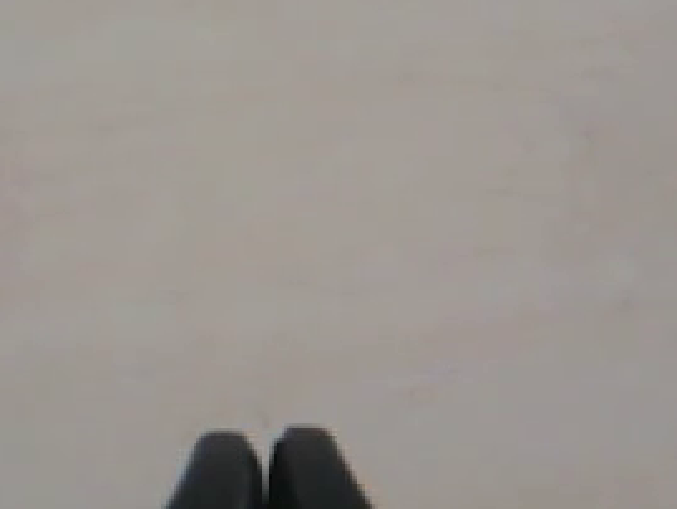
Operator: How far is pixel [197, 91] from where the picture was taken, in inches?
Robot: 18.5 in
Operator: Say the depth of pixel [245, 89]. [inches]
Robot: 18.4 in
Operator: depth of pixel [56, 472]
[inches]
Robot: 13.2 in
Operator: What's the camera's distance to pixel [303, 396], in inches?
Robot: 13.7 in
